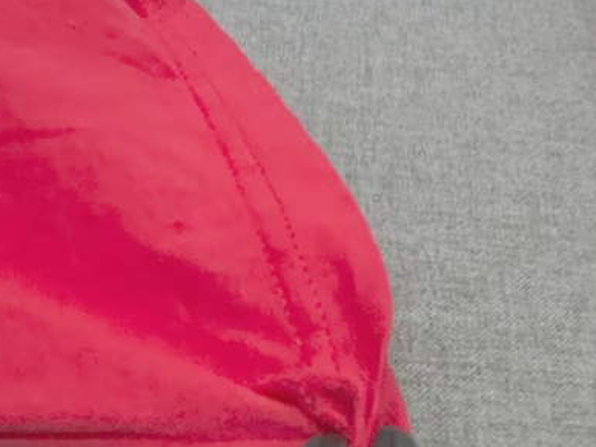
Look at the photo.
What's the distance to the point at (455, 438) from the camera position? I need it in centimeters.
11.9 cm
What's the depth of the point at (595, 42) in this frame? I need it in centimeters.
21.9 cm
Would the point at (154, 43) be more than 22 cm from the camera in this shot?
no
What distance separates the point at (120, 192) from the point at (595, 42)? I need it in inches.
5.8 in
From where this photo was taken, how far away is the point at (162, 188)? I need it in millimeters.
134 mm
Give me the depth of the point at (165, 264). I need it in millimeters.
127 mm
